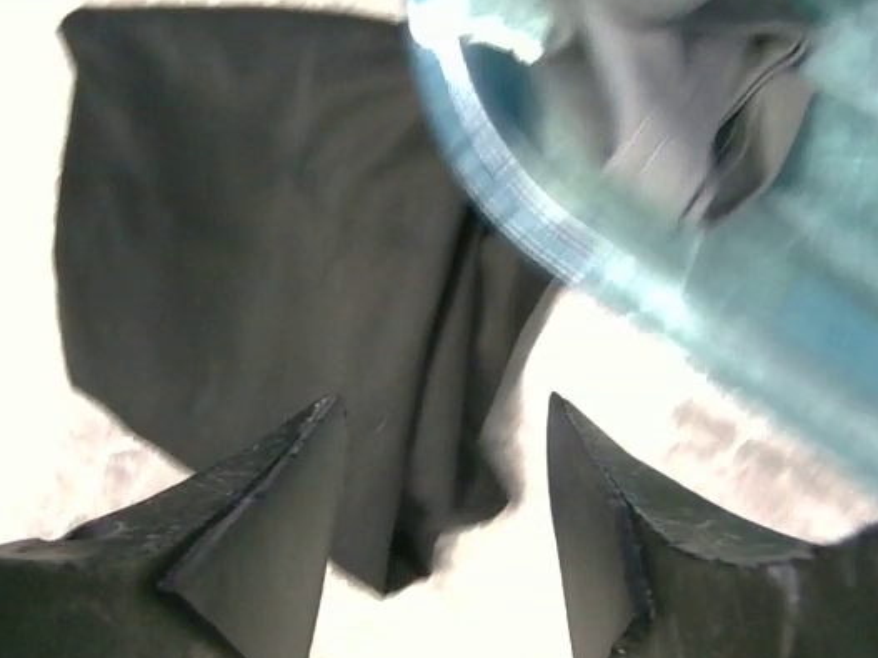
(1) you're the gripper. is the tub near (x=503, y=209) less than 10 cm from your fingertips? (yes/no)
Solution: yes
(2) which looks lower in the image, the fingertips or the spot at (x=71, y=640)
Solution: the spot at (x=71, y=640)
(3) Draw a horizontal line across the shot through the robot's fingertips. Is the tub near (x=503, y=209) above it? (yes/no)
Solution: yes
